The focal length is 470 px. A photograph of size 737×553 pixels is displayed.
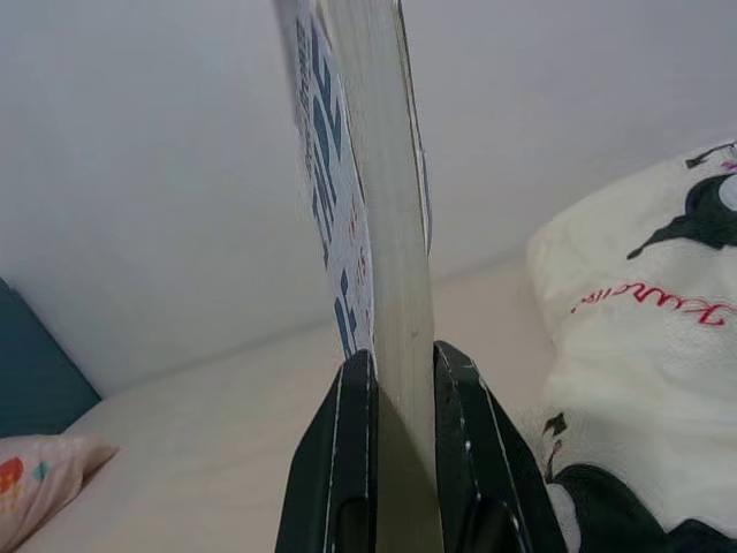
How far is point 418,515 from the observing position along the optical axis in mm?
89

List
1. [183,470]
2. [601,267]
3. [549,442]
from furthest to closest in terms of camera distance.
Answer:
1. [183,470]
2. [601,267]
3. [549,442]

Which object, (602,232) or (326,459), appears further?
(602,232)

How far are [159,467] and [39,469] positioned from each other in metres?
0.198

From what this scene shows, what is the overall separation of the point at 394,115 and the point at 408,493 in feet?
0.237

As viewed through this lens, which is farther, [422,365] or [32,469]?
[32,469]

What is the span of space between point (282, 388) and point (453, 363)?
814 millimetres

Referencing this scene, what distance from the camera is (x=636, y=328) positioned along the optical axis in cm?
41.5

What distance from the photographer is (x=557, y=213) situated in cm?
76.1

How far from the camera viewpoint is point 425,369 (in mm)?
94

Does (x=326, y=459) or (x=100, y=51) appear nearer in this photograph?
(x=326, y=459)

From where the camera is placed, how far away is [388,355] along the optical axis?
0.303 feet

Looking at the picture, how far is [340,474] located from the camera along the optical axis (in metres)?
0.070

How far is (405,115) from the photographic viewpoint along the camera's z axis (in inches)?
3.58

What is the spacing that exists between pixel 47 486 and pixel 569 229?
3.196ft

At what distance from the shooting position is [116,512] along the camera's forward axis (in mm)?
793

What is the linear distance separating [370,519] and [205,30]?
0.894 meters

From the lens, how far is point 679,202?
22.11 inches

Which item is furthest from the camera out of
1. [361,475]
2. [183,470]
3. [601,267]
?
[183,470]

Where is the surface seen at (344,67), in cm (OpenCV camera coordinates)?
(-0.5, -3.9, 8.9)

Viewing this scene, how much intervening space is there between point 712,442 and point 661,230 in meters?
0.308

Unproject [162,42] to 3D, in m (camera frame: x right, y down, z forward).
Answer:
(-0.368, -0.409, 0.821)

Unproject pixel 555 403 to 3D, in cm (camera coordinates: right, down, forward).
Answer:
(15.0, 10.6, 38.5)
